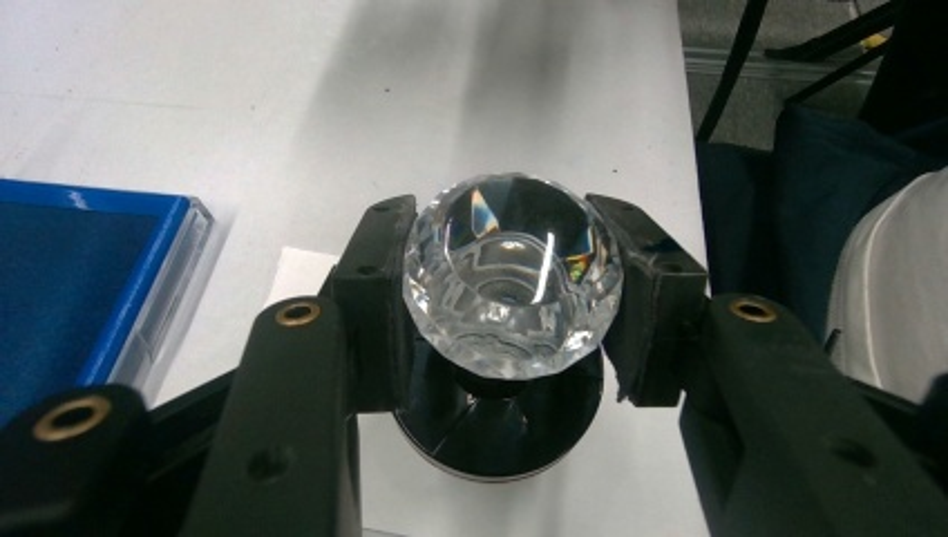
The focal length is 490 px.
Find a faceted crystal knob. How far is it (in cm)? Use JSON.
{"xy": [486, 321], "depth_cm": 9.0}
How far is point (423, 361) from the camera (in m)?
0.10
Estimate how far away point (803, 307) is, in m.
0.22
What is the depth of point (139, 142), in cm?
20.1
